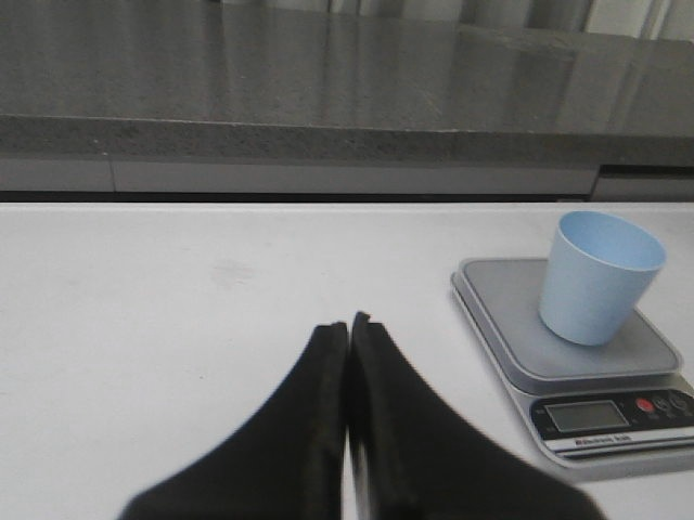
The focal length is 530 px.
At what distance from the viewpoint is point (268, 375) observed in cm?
40.1

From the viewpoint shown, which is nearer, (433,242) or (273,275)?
(273,275)

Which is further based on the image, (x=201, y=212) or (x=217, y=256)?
(x=201, y=212)

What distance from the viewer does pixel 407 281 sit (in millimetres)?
521

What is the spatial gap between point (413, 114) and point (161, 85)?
0.30 m

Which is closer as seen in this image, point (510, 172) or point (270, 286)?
point (270, 286)

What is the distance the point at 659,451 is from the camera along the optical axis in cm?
36.1

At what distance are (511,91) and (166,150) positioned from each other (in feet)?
1.55

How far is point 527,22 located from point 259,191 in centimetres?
91.6

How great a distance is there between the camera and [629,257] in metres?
0.41

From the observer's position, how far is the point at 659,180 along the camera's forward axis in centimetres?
71.4

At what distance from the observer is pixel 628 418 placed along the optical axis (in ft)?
1.24

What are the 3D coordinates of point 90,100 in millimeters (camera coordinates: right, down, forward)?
(-271, -143, 564)

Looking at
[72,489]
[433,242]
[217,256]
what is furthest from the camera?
[433,242]

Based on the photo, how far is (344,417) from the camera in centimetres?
9.8

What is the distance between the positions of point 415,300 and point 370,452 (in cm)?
42.2

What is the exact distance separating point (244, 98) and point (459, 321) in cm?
35.3

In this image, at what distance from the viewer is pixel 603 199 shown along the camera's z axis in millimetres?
716

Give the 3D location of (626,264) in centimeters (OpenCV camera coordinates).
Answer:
(21.6, 2.2, 41.5)

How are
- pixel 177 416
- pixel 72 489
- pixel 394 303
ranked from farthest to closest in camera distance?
pixel 394 303
pixel 177 416
pixel 72 489

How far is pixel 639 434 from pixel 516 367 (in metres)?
0.09

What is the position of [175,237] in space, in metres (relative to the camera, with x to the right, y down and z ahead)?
(-0.175, 0.002, 0.540)

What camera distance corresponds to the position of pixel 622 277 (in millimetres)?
365
